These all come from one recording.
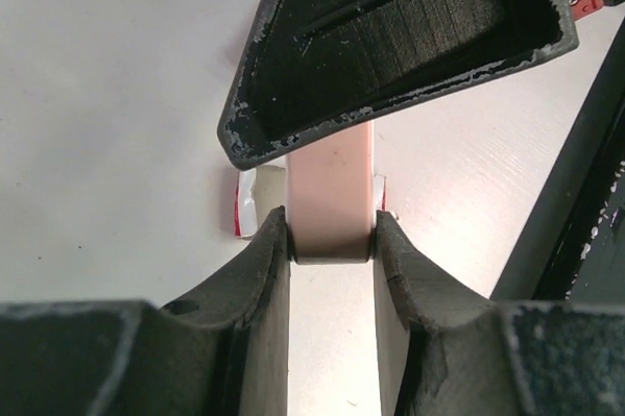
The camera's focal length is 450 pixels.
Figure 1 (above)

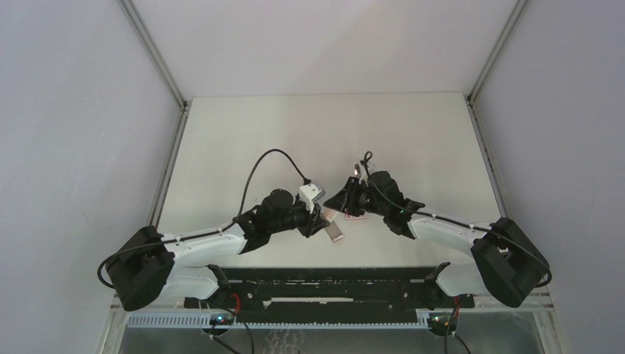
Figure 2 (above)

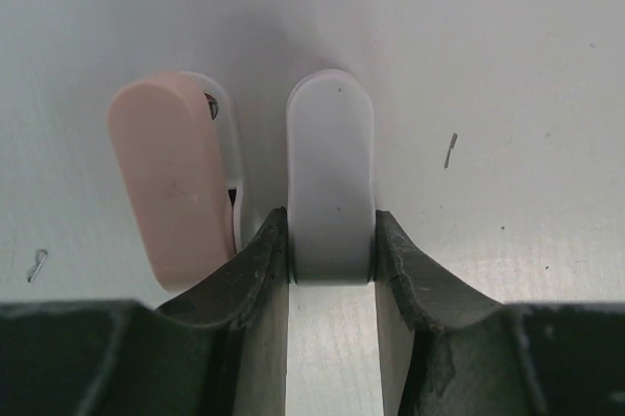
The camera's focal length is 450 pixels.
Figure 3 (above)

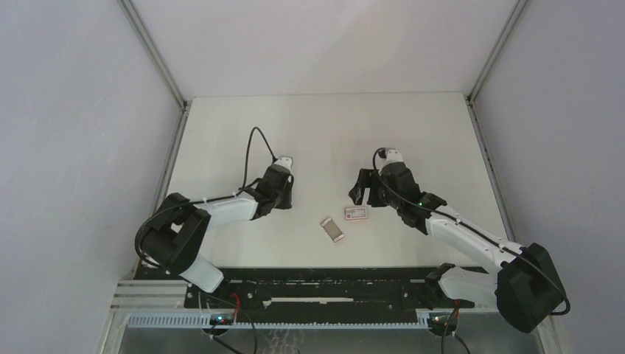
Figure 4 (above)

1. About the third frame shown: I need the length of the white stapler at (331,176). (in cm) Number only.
5.9
